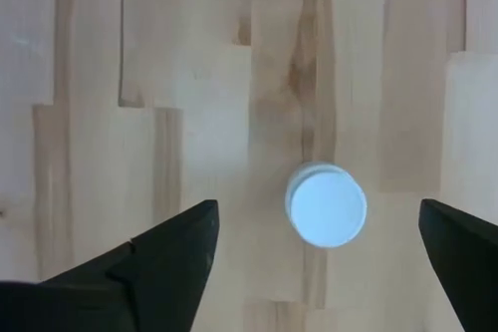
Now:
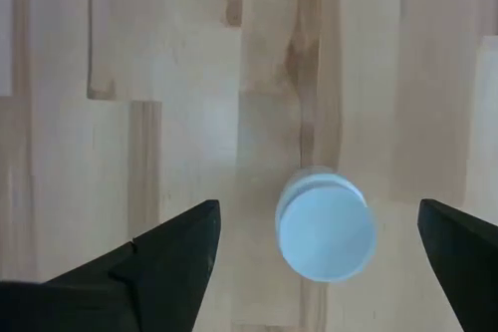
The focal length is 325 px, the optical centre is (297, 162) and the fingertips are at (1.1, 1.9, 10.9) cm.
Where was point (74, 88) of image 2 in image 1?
[107, 97]
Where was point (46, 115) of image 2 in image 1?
[82, 120]
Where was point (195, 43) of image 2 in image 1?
[211, 60]
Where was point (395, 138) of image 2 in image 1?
[382, 137]
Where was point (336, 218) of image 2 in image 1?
[336, 197]
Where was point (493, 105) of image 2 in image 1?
[461, 110]
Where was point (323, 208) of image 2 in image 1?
[326, 189]
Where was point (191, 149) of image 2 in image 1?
[209, 150]
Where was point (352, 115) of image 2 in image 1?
[345, 119]
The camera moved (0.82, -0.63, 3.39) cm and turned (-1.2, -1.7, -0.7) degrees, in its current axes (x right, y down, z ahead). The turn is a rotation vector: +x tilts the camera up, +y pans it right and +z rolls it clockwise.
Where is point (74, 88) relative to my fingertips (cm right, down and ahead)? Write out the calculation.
Match in image 1: (107, 97)
Lens distortion: small
Corrected for the turn = (107, 97) rotated by (1.2, 1.7, 0.7) degrees = (120, 89)
Parallax in x = 120 - 74 = 46 px
Pixels from centre = 120 - 297 = -177 px
Depth = (focal length * move right - pixels from centre * move ahead) / parallax = (325 * 0.82 - (-177) * 3.39) / 46 = (266.5 - (-600.03)) / 46 = 866.53 / 46 = 18.8 cm
Right of the camera ~ -13.1 cm
Down from the camera ~ -4.3 cm
Offset = (right, down, depth) - fingertips = (-13.1, -4.3, 18.8) - (1.1, 1.9, 10.9) = (-14.2, -6.2, 7.9) cm
If I closed now, would that point be between the fingertips? no
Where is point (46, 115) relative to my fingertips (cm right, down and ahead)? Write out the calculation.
Match in image 1: (82, 120)
Lens distortion: small
Corrected for the turn = (82, 120) rotated by (1.2, 1.7, 0.7) degrees = (96, 111)
Parallax in x = 96 - 46 = 50 px
Pixels from centre = 96 - 297 = -201 px
Depth = (focal length * move right - pixels from centre * move ahead) / parallax = (325 * 0.82 - (-201) * 3.39) / 50 = (266.5 - (-681.39)) / 50 = 947.89 / 50 = 19.0 cm
Right of the camera ~ -14.9 cm
Down from the camera ~ -2.8 cm
Offset = (right, down, depth) - fingertips = (-14.9, -2.8, 19.0) - (1.1, 1.9, 10.9) = (-16.0, -4.7, 8.1) cm
If I closed now, would that point be between the fingertips? no
